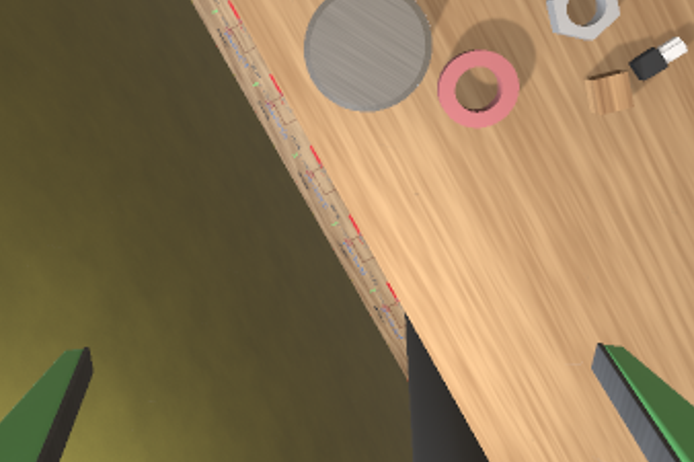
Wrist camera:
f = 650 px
required lateral move for the roll of tape @ [495, 105]: right
the nut @ [602, 13] forward separation from the jaw tips along the gripper's pointing direction: 34 centimeters
the block @ [608, 93] lateral displacement from the jaws: 21 centimeters to the right
fingers to the roll of tape @ [495, 105] forward along the tool axis: 34 centimeters
